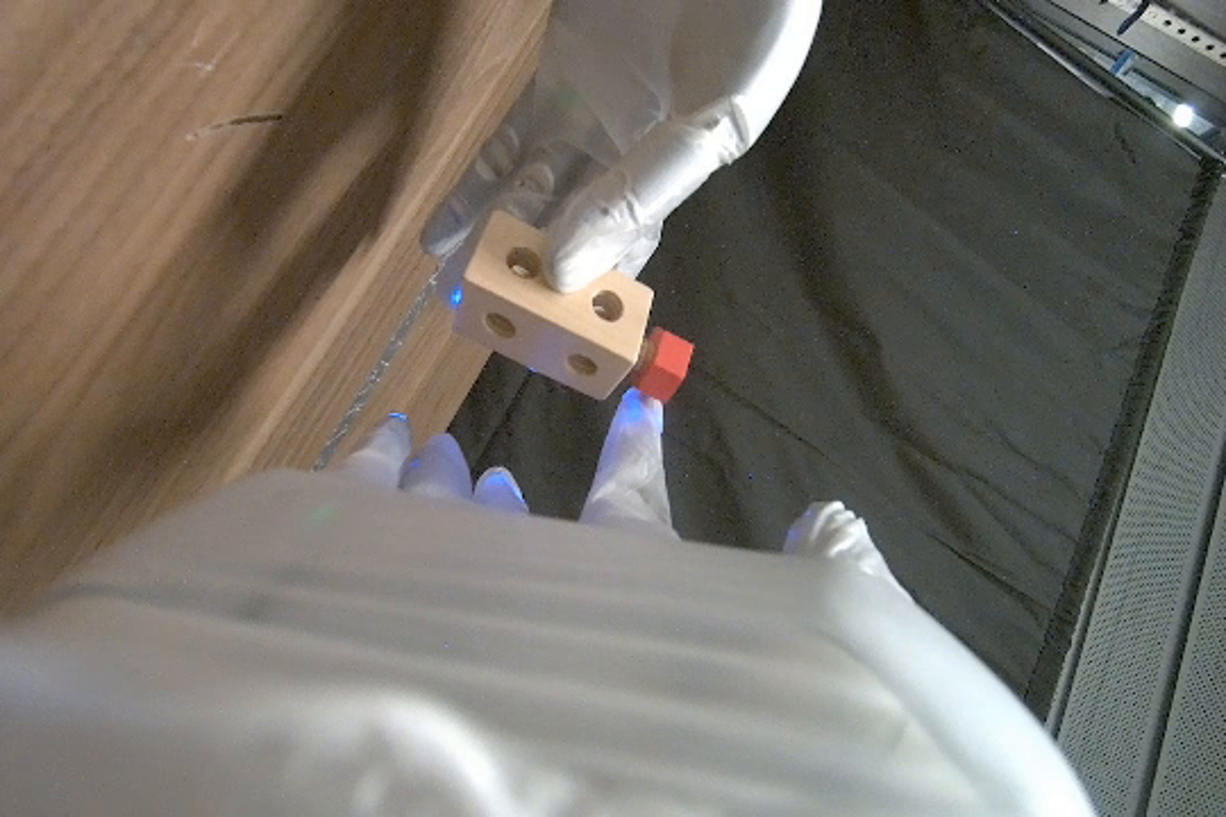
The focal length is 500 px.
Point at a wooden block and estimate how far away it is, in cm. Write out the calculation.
Location: (570, 332)
Edges: (468, 266), (639, 350)
Size in pixels = sqrt((639 - 468)**2 + (350 - 266)**2) = 191 px
Real size ~ 6.1 cm
Depth = focal length * real size / size in pixels = 500 * 6.1 / 191 = 16.0 cm
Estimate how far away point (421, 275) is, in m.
0.352
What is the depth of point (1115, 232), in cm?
78.4
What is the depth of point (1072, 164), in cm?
79.5
